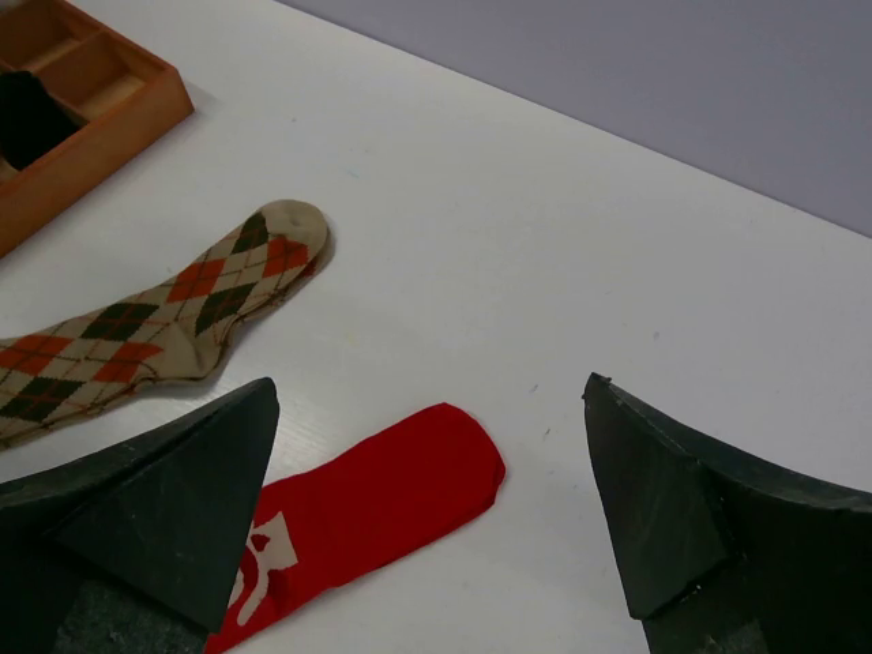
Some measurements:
Question: Suppose a fan blew on the tan argyle sock near (x=168, y=333) from the side that faces the centre of the picture. Which way would it get pushed, left or right?
Answer: left

Question: To guard the red sock near (x=331, y=523) against a sideways collision with the tan argyle sock near (x=168, y=333), on which side of the red sock near (x=331, y=523) should a bumper go, right or left?
Answer: left

